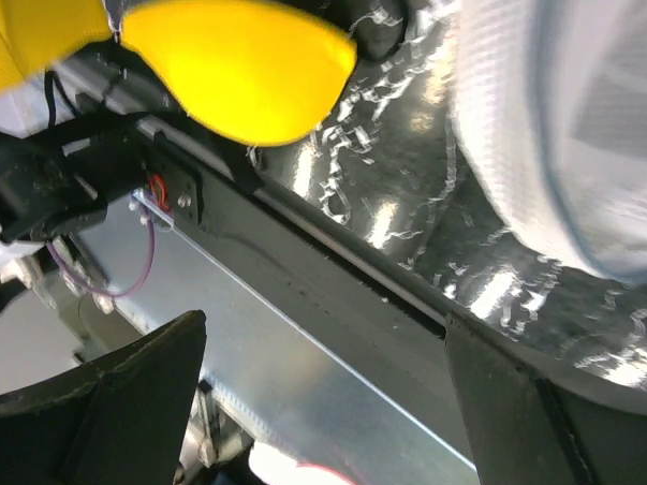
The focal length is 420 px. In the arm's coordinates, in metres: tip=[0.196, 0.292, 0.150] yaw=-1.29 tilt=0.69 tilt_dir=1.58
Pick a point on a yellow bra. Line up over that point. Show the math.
Yellow bra: pixel (256, 69)
Where the gripper would land: (482, 168)
Gap right in the picture ~ -0.123 m
Gap up in the picture ~ 0.043 m
Picture right, in the arm's axes = (cos(yaw), sin(yaw)) = (cos(-1.29), sin(-1.29)) = (0.277, -0.961)
Picture up, in the arm's axes = (-sin(yaw), cos(yaw)) = (0.961, 0.277)
Move = gap right * picture right + gap up * picture up = -0.123 * (0.277, -0.961) + 0.043 * (0.961, 0.277) = (0.007, 0.130) m
Goal = tip + move = (0.196, 0.292) + (0.007, 0.130) = (0.203, 0.422) m
Distance to move = sqrt(0.007**2 + 0.130**2) = 0.130 m
Lined up to begin with (within 0.02 m)? 0.130 >= 0.02, so no
